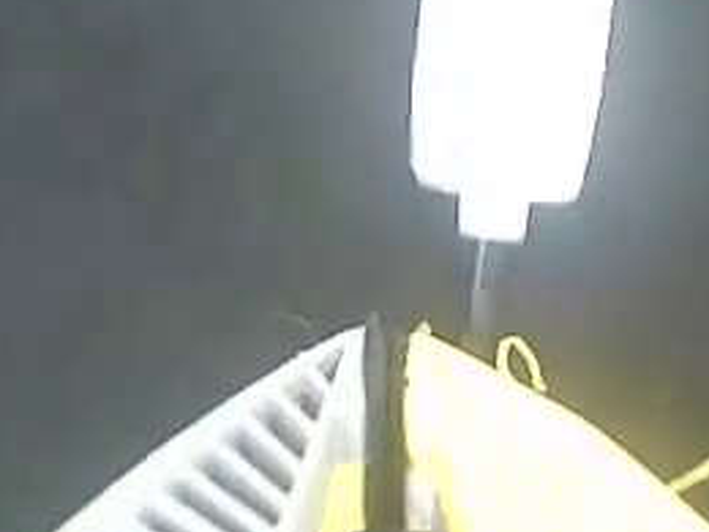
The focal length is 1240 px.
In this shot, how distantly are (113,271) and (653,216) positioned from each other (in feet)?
0.300

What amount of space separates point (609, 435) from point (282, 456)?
0.394ft

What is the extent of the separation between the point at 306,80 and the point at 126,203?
34 millimetres

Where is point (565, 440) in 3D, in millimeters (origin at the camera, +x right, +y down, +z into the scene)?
(20, 16, 116)

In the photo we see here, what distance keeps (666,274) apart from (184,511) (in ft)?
0.435

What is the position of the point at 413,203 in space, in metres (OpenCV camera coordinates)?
(0.010, -0.010, 0.208)

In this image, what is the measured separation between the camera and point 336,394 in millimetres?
118

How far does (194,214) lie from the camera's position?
20.1 centimetres

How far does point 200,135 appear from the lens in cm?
20.1

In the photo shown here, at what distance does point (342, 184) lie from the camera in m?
0.205

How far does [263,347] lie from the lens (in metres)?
0.204

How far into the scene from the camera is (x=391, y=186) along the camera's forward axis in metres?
0.206

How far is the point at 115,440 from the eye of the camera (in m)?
0.201

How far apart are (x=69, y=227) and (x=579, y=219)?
0.275 feet

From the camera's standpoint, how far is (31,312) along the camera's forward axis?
7.81 inches

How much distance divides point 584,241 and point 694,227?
0.067ft

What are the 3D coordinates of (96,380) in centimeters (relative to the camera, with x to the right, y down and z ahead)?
(-3.9, 1.7, 20.0)

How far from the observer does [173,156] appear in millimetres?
201
